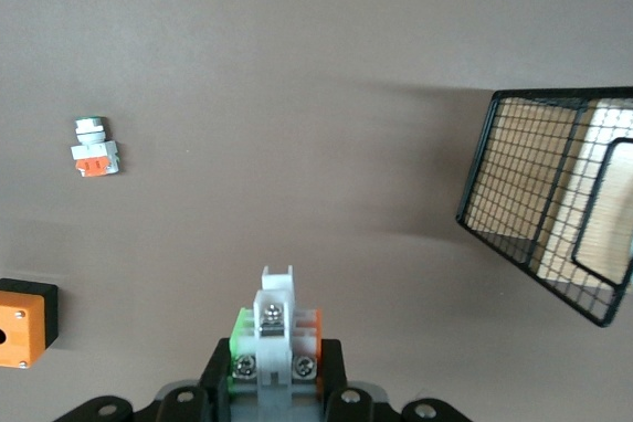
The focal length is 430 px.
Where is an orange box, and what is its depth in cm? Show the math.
Position in the image: (6, 324)
Endpoints: (9, 278), (9, 367)
Size in pixels = 367 - 278 = 89 px
True size ~ 10.3 cm
Depth = focal length * true size / size in pixels = 430 * 10.3 / 89 = 49.8 cm
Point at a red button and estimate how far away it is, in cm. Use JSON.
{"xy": [271, 358], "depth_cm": 13.2}
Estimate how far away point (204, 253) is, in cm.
52.0
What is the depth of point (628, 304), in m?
0.553
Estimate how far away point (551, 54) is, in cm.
46.7
